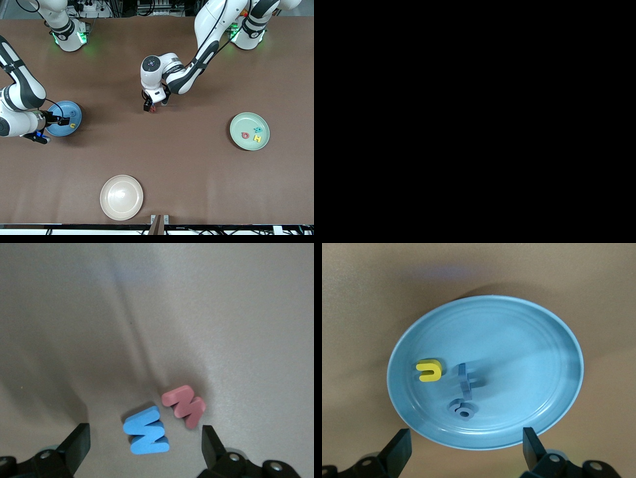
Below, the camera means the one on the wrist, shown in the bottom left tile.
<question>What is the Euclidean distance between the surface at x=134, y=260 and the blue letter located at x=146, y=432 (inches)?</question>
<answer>5.0</answer>
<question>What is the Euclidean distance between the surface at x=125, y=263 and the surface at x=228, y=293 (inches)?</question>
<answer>3.0</answer>
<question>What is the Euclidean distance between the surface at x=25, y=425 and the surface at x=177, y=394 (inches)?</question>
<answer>5.0</answer>
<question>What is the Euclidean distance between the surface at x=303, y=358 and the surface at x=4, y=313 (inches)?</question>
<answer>9.1</answer>
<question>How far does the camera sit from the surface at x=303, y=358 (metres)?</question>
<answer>0.150</answer>
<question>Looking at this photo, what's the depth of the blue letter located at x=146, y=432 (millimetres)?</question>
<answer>148</answer>
